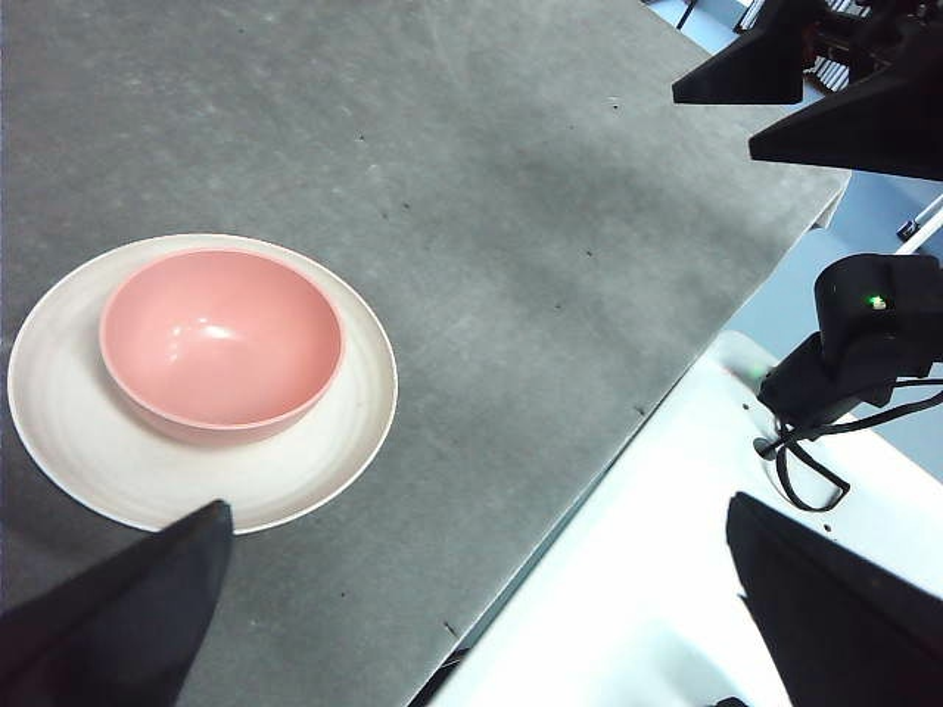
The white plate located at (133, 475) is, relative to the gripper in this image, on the left.
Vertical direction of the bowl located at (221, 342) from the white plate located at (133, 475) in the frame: up
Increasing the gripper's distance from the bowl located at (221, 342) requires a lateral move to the right.
